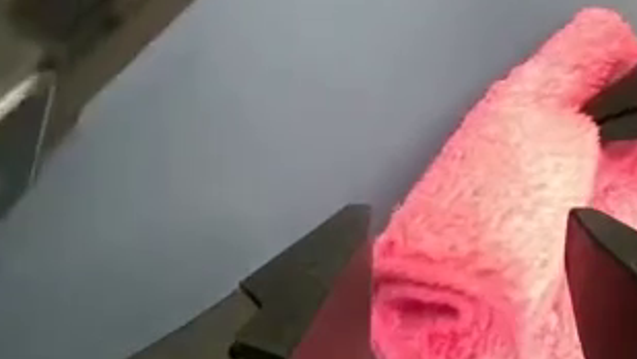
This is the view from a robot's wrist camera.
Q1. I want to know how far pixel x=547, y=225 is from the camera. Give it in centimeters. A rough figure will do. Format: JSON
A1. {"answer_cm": 17}

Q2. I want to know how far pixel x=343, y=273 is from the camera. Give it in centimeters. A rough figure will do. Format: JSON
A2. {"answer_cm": 8}

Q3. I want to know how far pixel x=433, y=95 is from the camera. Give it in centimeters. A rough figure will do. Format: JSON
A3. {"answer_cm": 18}

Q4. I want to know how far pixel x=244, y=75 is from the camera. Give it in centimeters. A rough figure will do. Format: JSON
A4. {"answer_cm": 15}

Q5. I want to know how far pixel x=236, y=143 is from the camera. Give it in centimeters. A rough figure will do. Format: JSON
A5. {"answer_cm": 14}

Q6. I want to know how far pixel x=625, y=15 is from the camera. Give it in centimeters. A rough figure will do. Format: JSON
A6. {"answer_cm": 25}

